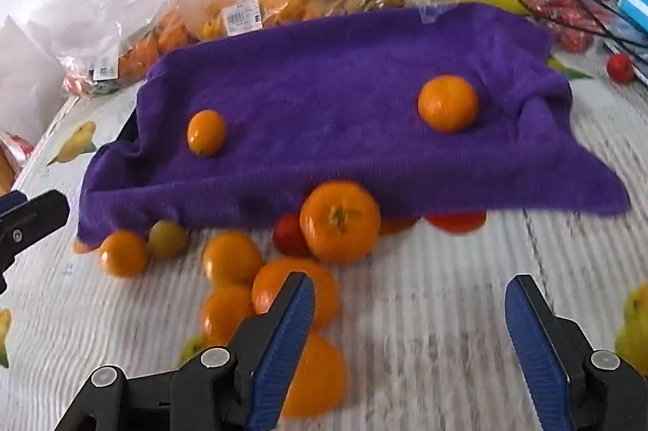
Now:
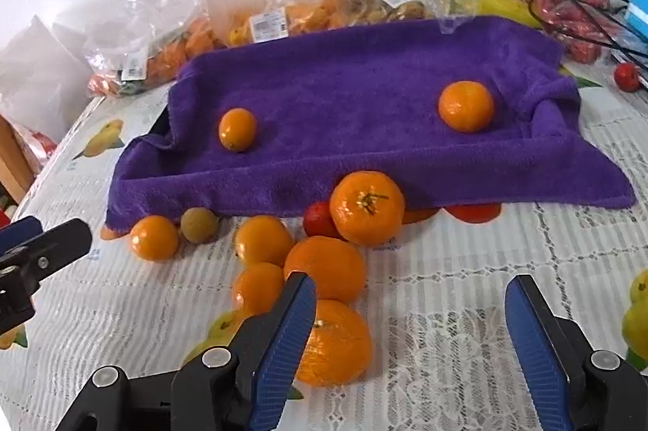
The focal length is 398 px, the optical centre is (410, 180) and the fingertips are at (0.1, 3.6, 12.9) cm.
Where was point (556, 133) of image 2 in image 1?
[546, 136]
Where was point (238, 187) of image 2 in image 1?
[205, 199]
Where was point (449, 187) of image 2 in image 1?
[430, 195]
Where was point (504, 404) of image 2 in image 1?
out of view
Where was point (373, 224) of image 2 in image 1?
[346, 241]
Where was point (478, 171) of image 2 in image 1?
[460, 178]
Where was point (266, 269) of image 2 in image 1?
[234, 291]
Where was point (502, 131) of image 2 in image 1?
[486, 130]
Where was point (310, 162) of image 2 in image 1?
[280, 171]
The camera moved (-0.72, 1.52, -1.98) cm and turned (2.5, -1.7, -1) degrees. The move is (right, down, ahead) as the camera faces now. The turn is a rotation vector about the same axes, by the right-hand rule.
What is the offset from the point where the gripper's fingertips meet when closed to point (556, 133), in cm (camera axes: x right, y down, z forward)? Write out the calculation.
Same point in image 1: (546, 136)
Lens distortion: small
Without the rotation = (546, 136) rotated by (-2.5, 1.7, 1) degrees = (559, 156)
Parallax in y = 156 - 133 = 23 px
Pixels from centre = 156 - 180 = -24 px
Depth = (focal length * move down - pixels from centre * move ahead) / parallax = (398 * 1.52 - (-24) * (-1.98)) / 23 = (604.96 - 47.52) / 23 = 557.44 / 23 = 24.2 cm
Right of the camera ~ 9.5 cm
Down from the camera ~ -3.1 cm
Offset = (right, down, depth) - fingertips = (9.5, -3.1, 24.2) - (0.1, 3.6, 12.9) = (9.4, -6.7, 11.3) cm
Between the fingers? no
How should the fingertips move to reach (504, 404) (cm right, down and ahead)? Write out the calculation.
Same point in image 1: out of view, so can't triangulate
Depth ~ 16.1 cm
Right of the camera ~ 4.4 cm
Down from the camera ~ 10.5 cm
Offset = (right, down, depth) - fingertips = (4.4, 10.5, 16.1) - (0.1, 3.6, 12.9) = (4.3, 6.9, 3.2) cm
Between the fingers? no
